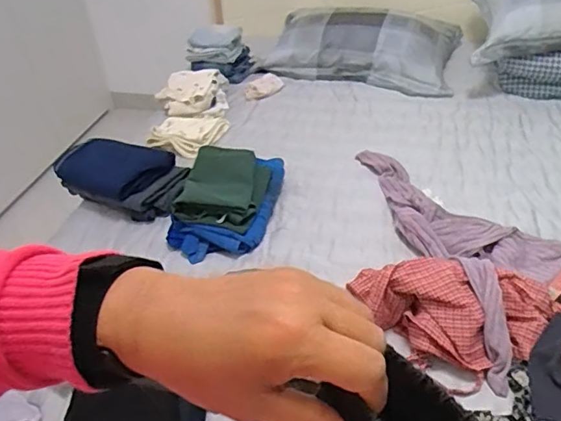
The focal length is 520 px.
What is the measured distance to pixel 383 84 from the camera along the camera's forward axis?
6.222ft

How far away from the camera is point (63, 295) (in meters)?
0.256

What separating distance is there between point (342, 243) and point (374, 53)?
928 mm

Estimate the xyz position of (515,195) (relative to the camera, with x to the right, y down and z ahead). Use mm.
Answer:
(612, -38, 1351)

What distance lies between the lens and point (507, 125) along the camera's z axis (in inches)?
64.12

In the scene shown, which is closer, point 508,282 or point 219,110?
point 508,282

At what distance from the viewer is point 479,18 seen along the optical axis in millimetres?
2190

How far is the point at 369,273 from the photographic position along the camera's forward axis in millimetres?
1085

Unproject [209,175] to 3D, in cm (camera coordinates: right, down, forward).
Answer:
(-18.4, -9.2, 134.2)

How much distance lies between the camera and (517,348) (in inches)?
37.45

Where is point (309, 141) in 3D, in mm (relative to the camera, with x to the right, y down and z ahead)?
(92, -218, 1650)

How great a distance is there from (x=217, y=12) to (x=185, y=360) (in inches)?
98.55

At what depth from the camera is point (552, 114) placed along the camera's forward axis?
1.667 metres

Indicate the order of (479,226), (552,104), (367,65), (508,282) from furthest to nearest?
(367,65) > (552,104) > (479,226) > (508,282)

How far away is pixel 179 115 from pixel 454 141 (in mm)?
901

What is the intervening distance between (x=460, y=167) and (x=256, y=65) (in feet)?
2.998

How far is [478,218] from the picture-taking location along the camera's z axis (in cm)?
126.8

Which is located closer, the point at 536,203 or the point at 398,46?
the point at 536,203

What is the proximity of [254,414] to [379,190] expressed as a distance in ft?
3.883

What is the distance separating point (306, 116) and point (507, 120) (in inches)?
25.39

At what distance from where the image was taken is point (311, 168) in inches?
60.32

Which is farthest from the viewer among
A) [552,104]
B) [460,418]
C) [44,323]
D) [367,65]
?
[367,65]
